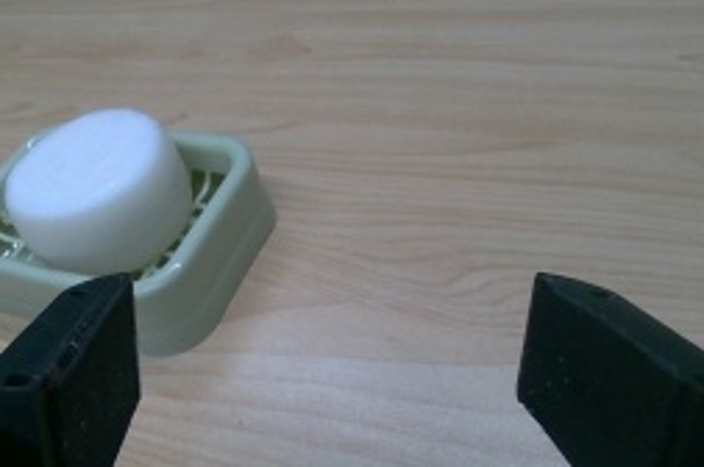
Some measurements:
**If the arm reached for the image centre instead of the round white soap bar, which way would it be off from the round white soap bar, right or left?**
Right

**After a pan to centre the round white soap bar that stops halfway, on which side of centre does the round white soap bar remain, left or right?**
Left

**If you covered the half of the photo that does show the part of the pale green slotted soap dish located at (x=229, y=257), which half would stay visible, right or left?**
Right

